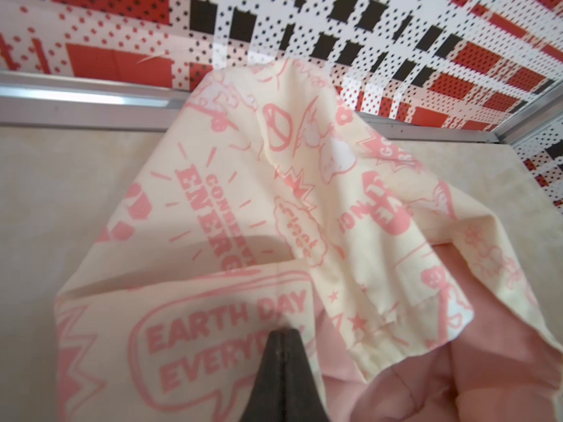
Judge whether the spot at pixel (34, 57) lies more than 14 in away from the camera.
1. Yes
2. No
2. No
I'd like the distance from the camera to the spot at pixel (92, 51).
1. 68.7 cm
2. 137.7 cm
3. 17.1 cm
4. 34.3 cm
3. 17.1 cm
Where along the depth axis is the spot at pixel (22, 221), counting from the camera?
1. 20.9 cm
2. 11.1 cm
2. 11.1 cm
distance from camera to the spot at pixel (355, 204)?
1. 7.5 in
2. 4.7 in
2. 4.7 in
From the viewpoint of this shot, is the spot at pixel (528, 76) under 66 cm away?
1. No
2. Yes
2. Yes
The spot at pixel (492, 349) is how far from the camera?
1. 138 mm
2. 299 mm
1. 138 mm
